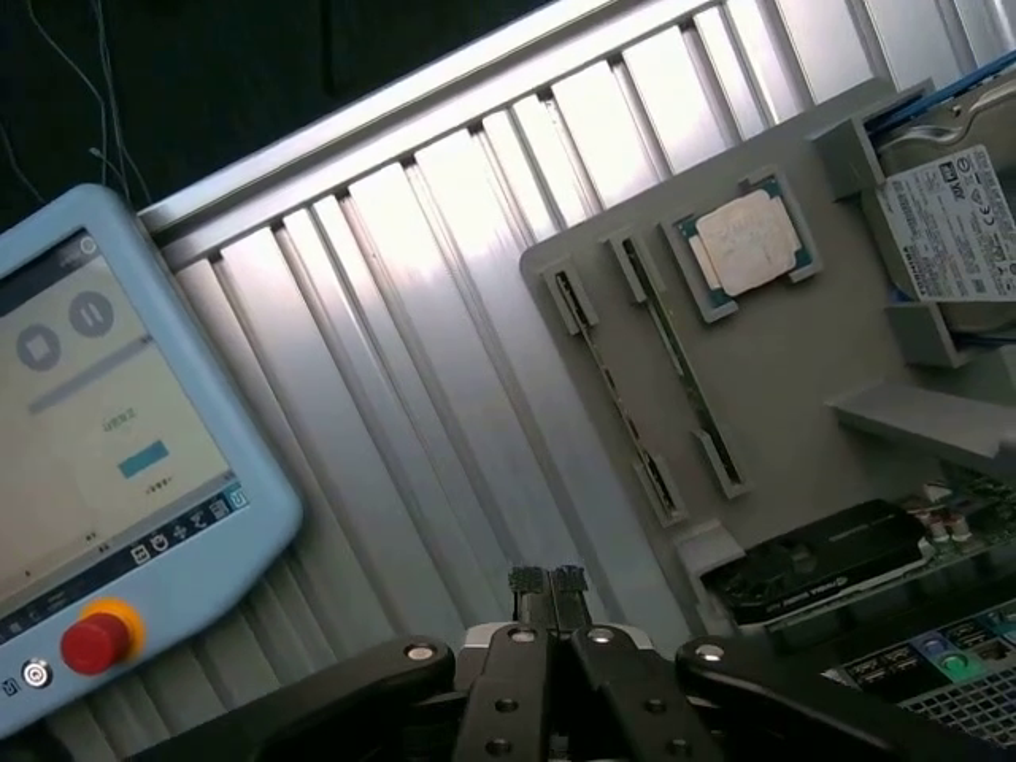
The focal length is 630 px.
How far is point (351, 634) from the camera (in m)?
0.366
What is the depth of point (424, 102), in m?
0.329
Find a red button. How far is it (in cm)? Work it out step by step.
Position in the image: (97, 642)
Opposite edges: (81, 621), (111, 666)
Span in pixels = sqrt((111 - 81)^2 + (666 - 621)^2) = 54 px
True span: about 2.7 cm
Distance from the camera = focal length * true span / span in pixels = 630 * 2.7 / 54 = 31.5 cm
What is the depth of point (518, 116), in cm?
32.8
